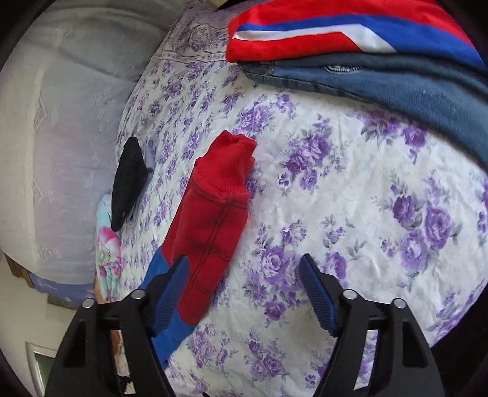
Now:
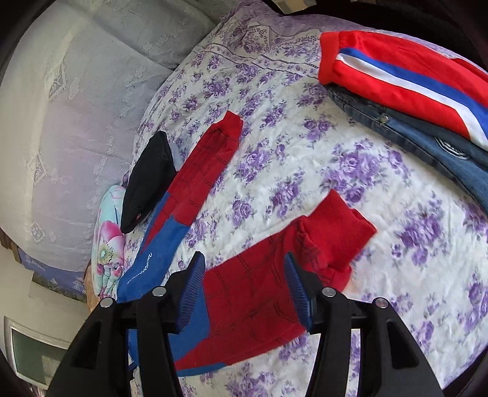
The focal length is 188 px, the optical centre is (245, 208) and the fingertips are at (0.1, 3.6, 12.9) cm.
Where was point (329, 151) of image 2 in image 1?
[235, 115]
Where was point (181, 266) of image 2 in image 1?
[154, 245]
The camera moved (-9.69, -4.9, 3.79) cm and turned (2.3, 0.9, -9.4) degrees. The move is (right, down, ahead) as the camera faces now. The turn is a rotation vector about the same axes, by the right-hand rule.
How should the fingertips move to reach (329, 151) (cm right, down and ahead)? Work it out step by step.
Same point in image 1: (235, 115)
Lens distortion: too large to triangulate
Depth by eye ≈ 20.1 cm
Right of the camera ≈ 10.0 cm
Down from the camera ≈ -6.8 cm
Offset = (right, down, depth) − fingertips = (10.0, -6.8, 20.1) − (0.1, 3.6, 12.9) = (9.9, -10.4, 7.2) cm
Between the fingers? no
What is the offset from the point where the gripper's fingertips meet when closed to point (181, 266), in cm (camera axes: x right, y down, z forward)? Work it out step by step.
Same point in image 1: (154, 245)
Lens distortion: too large to triangulate
Depth by eye ≈ 32.5 cm
Right of the camera ≈ -11.9 cm
Down from the camera ≈ 10.9 cm
Offset = (right, down, depth) − fingertips = (-11.9, 10.9, 32.5) − (0.1, 3.6, 12.9) = (-12.0, 7.3, 19.6) cm
Between the fingers? no
